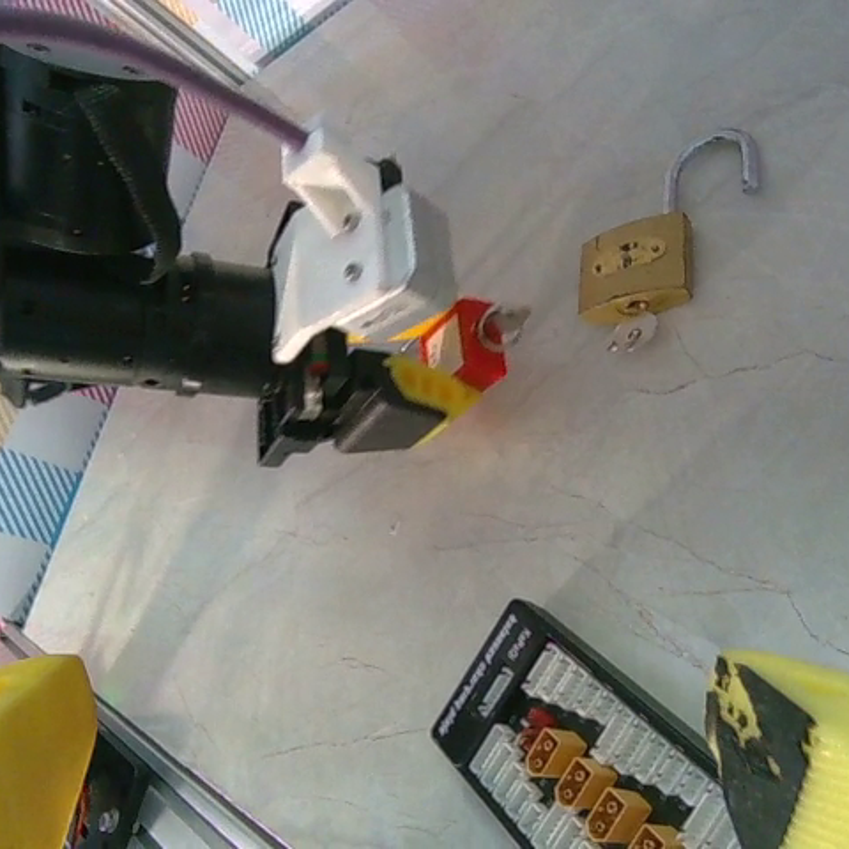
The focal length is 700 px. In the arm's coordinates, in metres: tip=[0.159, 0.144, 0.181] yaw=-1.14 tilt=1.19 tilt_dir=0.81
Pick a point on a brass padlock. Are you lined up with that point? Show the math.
Brass padlock: pixel (635, 273)
Where the gripper would land, going straight down: (809, 786)
Gap right in the picture ≈ -0.002 m
Gap up in the picture ≈ 0.194 m
Picture right, in the arm's axes = (cos(yaw), sin(yaw)) = (cos(-1.14), sin(-1.14)) = (0.418, -0.909)
Picture up, in the arm's axes = (-sin(yaw), cos(yaw)) = (0.909, 0.418)
Move = gap right · picture right + gap up · picture up = -0.002 · (0.418, -0.909) + 0.194 · (0.909, 0.418) = (0.176, 0.083) m
Goal = tip + move = (0.159, 0.144) + (0.176, 0.083) = (0.335, 0.227) m
Length of the move = √(0.176² + 0.083²) = 0.195 m
Lined up (within 0.02 m)? 0.195 ≥ 0.02, so no
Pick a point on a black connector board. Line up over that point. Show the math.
Black connector board: pixel (581, 764)
Where the gripper would land, going straight down: (809, 786)
Gap right in the picture ≈ -0.059 m
Gap up in the picture ≈ 0.010 m
Picture right, in the arm's axes = (cos(yaw), sin(yaw)) = (cos(-1.14), sin(-1.14)) = (0.418, -0.909)
Picture up, in the arm's axes = (-sin(yaw), cos(yaw)) = (0.909, 0.418)
Move = gap right · picture right + gap up · picture up = -0.059 · (0.418, -0.909) + 0.010 · (0.909, 0.418) = (-0.016, 0.058) m
Goal = tip + move = (0.159, 0.144) + (-0.016, 0.058) = (0.143, 0.202) m
Length of the move = √((-0.016)² + 0.058²) = 0.060 m
Lined up before the move (within 0.02 m)? 0.060 ≥ 0.02, so no
